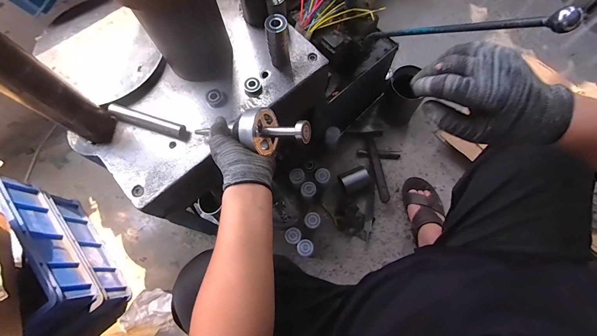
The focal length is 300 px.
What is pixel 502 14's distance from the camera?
119.3 cm

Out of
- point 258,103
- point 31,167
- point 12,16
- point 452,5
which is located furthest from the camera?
point 452,5

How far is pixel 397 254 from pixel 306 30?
0.682 meters

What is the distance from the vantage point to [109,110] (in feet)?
1.820

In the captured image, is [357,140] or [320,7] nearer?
[320,7]

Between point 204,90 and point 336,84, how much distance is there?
0.347 m

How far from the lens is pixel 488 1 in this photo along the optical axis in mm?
1202

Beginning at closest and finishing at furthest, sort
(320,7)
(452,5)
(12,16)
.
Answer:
1. (320,7)
2. (12,16)
3. (452,5)

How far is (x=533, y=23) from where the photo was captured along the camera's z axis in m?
0.368

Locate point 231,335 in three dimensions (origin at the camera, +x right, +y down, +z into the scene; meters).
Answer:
(-0.079, 0.196, 0.349)

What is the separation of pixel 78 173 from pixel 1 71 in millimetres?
740

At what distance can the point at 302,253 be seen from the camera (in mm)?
796

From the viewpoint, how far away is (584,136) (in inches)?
13.71

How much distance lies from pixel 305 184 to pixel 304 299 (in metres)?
0.368

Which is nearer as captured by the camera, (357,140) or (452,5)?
(357,140)

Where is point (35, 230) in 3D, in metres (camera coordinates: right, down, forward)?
(-0.643, 0.151, 0.726)

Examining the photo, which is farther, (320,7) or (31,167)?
(31,167)

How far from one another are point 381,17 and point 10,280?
1.401m

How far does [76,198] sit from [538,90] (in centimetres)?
120.5

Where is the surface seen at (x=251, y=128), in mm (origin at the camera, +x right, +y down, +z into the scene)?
(-70, -59, 443)

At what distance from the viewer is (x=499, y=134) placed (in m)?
0.319

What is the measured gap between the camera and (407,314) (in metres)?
0.359

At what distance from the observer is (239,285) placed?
0.367 meters
